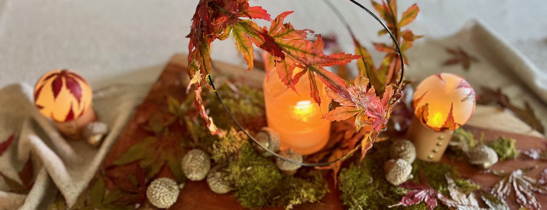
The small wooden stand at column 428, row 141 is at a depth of 0.615 m.
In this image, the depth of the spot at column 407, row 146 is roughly 0.615 m.
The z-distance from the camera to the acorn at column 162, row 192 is 0.591 m.
